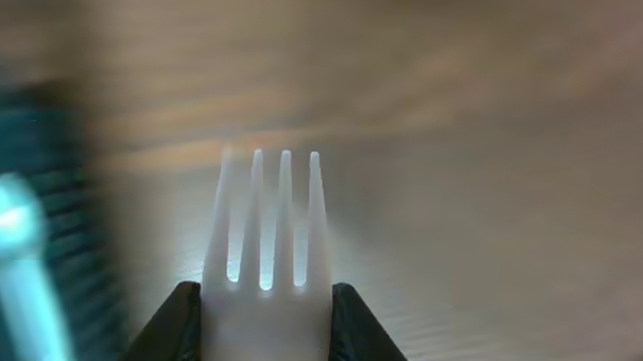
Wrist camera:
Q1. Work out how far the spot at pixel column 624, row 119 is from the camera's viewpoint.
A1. 0.278 m

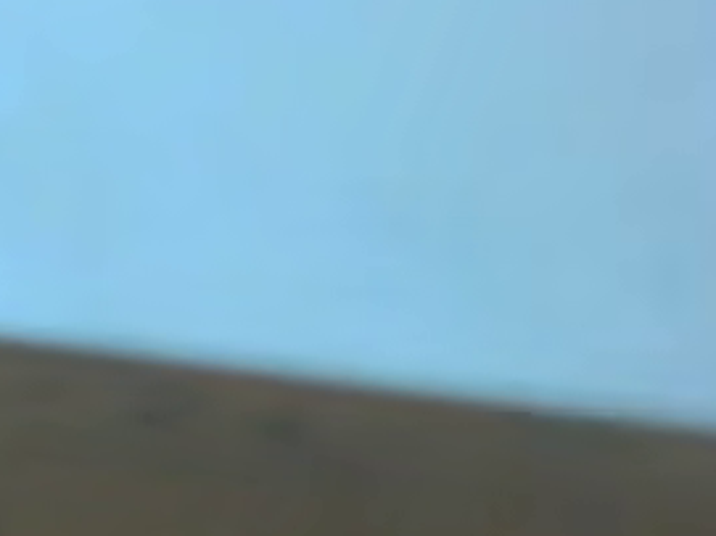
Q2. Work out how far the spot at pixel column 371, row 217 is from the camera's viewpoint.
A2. 0.632 m

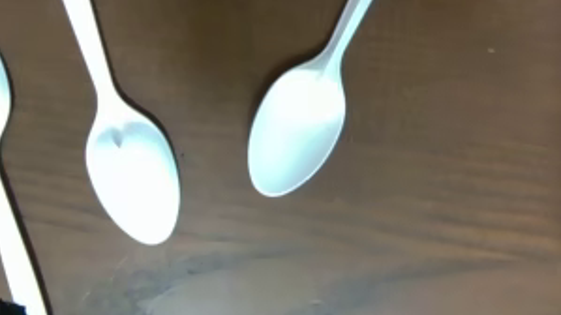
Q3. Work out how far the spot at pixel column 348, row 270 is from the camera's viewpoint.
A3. 0.286 m

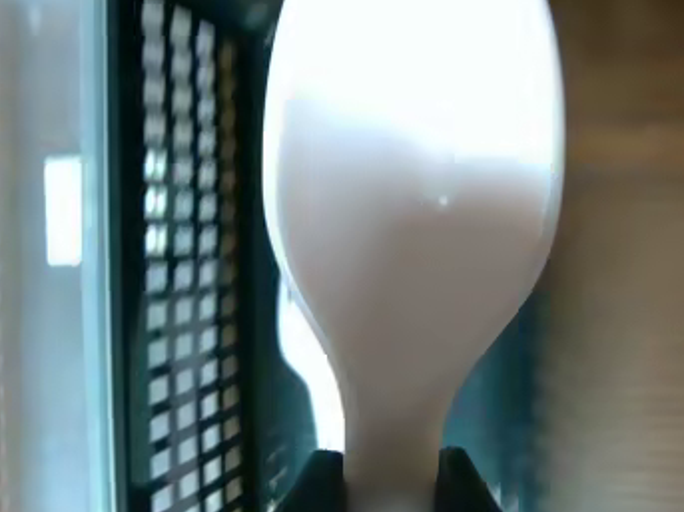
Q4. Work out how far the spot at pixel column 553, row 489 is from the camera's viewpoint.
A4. 0.243 m

